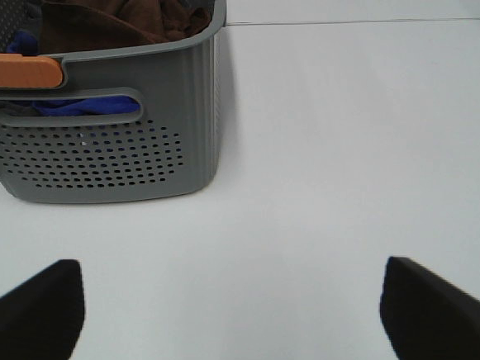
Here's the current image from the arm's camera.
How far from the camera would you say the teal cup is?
Not found.
Which way, and how far, should the hand shift sideways to be centered on the orange handle at (x=11, y=72)?
Left: 0.153m.
How far should the hand move laterally to line up with the towel at (x=111, y=21)?
Left: 0.126m.
Relative to the gripper, is the grey basket at (x=103, y=164) on the left?
Yes.
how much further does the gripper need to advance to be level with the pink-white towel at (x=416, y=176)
Not in view.
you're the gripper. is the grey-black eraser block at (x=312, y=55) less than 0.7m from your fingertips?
Grey-black eraser block not found.
